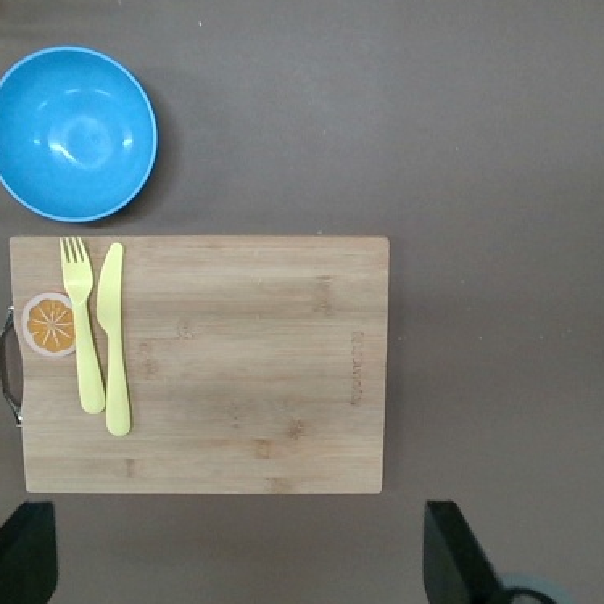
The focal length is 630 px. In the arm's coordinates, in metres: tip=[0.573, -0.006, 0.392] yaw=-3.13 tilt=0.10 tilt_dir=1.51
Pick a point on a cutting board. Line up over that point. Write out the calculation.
Cutting board: at (255, 335)
Spot straight below the gripper: (271, 270)
Error right in the picture ≈ -0.016 m
Error up in the picture ≈ -0.058 m
Picture right, in the arm's axes = (cos(yaw), sin(yaw)) = (cos(-3.13), sin(-3.13)) = (-1.000, -0.012)
Picture up, in the arm's axes = (-sin(yaw), cos(yaw)) = (0.012, -1.000)
Move = error right × picture right + error up × picture up = -0.016 × (-1.000, -0.012) + (-0.058) × (0.012, -1.000) = (0.015, 0.058) m
New position = tip + move = (0.573, -0.006) + (0.015, 0.058) = (0.588, 0.052) m
Distance to move = √(0.015² + 0.058²) = 0.060 m
Lined up to begin with (within 0.02 m)? 0.060 ≥ 0.02, so no
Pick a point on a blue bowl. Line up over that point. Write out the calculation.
Blue bowl: at (70, 118)
Spot straight below the gripper: (271, 270)
Error right in the picture ≈ -0.163 m
Error up in the picture ≈ 0.131 m
Picture right, in the arm's axes = (cos(yaw), sin(yaw)) = (cos(-3.13), sin(-3.13)) = (-1.000, -0.012)
Picture up, in the arm's axes = (-sin(yaw), cos(yaw)) = (0.012, -1.000)
Move = error right × picture right + error up × picture up = -0.163 × (-1.000, -0.012) + 0.131 × (0.012, -1.000) = (0.165, -0.129) m
New position = tip + move = (0.573, -0.006) + (0.165, -0.129) = (0.738, -0.135) m
Distance to move = √(0.165² + (-0.129)²) = 0.209 m
Lined up to begin with (within 0.02 m)? 0.209 ≥ 0.02, so no
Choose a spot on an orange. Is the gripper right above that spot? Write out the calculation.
Orange: at (47, 319)
Spot straight below the gripper: (271, 270)
Error right in the picture ≈ -0.196 m
Error up in the picture ≈ -0.039 m
Picture right, in the arm's axes = (cos(yaw), sin(yaw)) = (cos(-3.13), sin(-3.13)) = (-1.000, -0.012)
Picture up, in the arm's axes = (-sin(yaw), cos(yaw)) = (0.012, -1.000)
Move = error right × picture right + error up × picture up = -0.196 × (-1.000, -0.012) + (-0.039) × (0.012, -1.000) = (0.196, 0.041) m
New position = tip + move = (0.573, -0.006) + (0.196, 0.041) = (0.769, 0.035) m
Distance to move = √(0.196² + 0.041²) = 0.200 m
Lined up (within 0.02 m)? 0.200 ≥ 0.02, so no
